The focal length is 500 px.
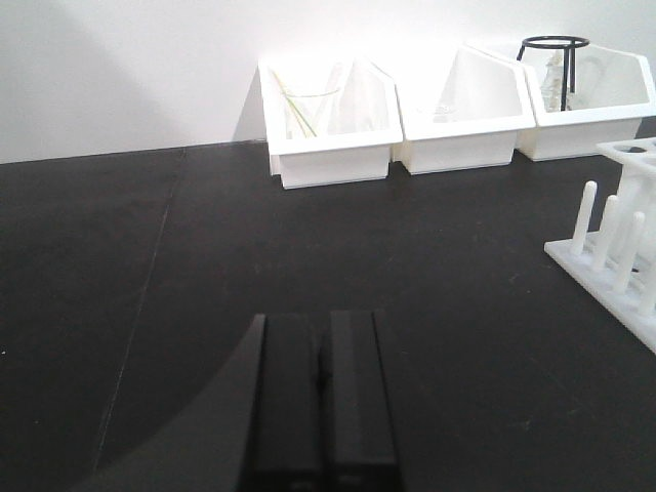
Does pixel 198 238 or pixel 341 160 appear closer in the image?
pixel 198 238

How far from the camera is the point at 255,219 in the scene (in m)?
0.550

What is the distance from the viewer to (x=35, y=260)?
0.501 meters

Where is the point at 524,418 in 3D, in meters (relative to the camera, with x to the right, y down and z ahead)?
(0.125, 0.116, 0.299)

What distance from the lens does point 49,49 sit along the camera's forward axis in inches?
27.65

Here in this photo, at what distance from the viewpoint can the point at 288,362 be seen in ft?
0.318

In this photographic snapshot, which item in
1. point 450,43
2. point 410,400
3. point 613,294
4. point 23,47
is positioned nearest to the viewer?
point 410,400

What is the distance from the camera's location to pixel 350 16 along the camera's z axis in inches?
28.89

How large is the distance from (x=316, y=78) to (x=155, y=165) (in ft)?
0.883

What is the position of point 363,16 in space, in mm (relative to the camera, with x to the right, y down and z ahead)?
(73, -300, 736)

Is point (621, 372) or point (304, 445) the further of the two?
point (621, 372)

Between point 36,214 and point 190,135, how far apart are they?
0.862 feet

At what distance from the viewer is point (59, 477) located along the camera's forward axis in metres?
0.284

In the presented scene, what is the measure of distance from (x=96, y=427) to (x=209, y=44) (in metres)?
0.563

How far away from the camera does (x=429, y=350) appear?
35.5cm

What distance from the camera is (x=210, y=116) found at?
77.5 centimetres

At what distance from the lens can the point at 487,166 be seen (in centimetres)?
63.5

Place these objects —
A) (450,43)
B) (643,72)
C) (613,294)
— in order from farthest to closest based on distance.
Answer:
(450,43) > (643,72) > (613,294)

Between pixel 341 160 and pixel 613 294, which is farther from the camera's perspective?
pixel 341 160

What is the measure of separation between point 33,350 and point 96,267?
0.372ft

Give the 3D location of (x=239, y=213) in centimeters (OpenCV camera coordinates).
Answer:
(-8.3, -1.0, 56.6)

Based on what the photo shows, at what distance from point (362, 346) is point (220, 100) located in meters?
0.715

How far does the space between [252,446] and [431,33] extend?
77.9cm
